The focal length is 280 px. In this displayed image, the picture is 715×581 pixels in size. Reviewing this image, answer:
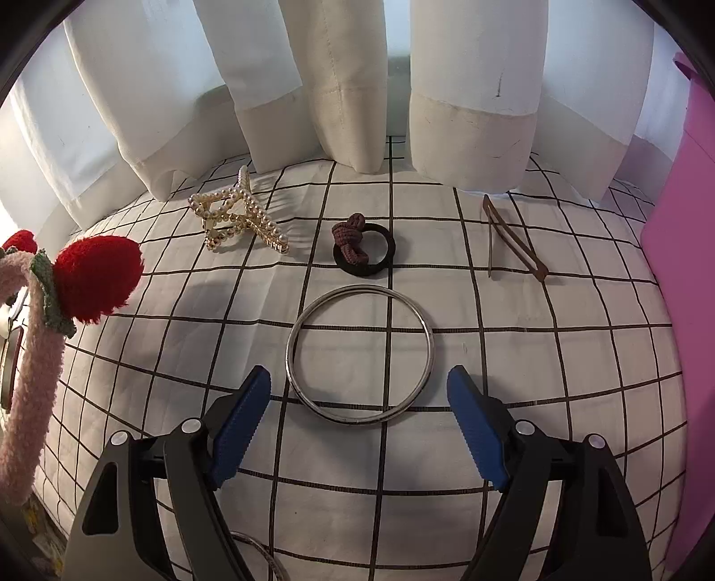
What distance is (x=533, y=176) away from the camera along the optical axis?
187mm

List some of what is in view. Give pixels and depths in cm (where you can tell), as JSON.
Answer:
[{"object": "pink box", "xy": [683, 268]}, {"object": "brown hair clip", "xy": [514, 241], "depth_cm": 15.3}, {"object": "large silver bangle", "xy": [426, 357]}, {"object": "headband", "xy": [31, 380]}, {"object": "dark hair tie", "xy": [362, 250]}]

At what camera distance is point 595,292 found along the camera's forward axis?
0.130 m

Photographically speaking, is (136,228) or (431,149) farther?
(136,228)

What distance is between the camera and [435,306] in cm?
13.8

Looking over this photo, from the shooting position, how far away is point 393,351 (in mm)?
129

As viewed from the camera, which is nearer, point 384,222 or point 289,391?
point 289,391

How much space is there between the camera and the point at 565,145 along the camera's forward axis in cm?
16.0

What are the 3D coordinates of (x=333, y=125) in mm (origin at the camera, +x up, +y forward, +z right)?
(134, 174, -19)

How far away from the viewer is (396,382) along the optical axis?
0.122m

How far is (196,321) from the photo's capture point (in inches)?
5.86

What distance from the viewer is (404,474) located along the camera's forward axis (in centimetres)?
10.0

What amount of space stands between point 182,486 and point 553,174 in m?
0.309

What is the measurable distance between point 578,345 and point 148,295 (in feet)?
0.953

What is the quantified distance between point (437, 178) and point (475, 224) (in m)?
0.049

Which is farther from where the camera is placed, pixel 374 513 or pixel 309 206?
pixel 309 206

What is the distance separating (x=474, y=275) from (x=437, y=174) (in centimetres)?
8.6

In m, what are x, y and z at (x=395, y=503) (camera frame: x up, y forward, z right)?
(-0.085, 0.094, 0.016)
